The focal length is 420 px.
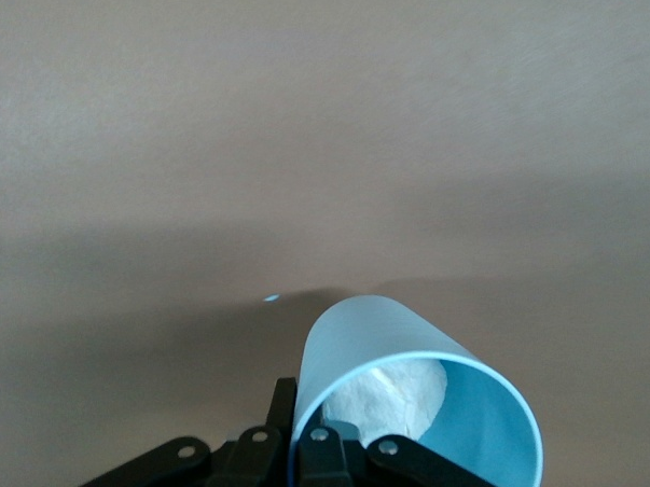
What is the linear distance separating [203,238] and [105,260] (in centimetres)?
5.7

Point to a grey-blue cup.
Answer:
[412, 359]

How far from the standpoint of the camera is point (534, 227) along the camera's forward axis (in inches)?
8.98

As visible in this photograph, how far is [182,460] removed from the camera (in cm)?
10.5

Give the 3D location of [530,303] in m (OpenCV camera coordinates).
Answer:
(0.118, 0.034, 0.237)

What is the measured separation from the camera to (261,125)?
0.707 ft

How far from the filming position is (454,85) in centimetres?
21.3

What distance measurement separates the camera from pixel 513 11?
206mm

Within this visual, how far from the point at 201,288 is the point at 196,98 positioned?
0.101 meters

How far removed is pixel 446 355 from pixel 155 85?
0.188 m

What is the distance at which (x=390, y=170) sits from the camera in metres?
0.222

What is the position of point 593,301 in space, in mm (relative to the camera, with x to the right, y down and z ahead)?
(155, 33, 237)

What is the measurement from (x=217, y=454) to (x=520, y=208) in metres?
0.192

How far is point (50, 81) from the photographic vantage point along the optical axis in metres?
0.211

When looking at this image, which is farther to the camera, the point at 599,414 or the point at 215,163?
the point at 599,414

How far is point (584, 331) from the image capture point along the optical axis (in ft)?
0.788

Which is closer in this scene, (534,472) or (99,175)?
(534,472)

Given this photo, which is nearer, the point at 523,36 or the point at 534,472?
the point at 534,472
